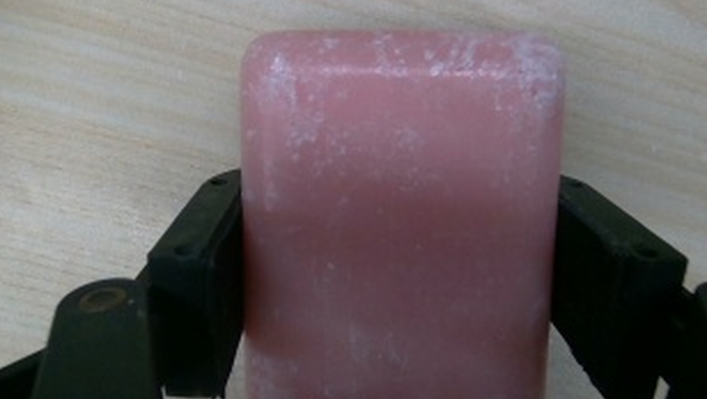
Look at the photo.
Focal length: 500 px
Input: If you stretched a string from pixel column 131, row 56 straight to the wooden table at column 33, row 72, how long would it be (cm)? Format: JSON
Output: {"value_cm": 2.3}
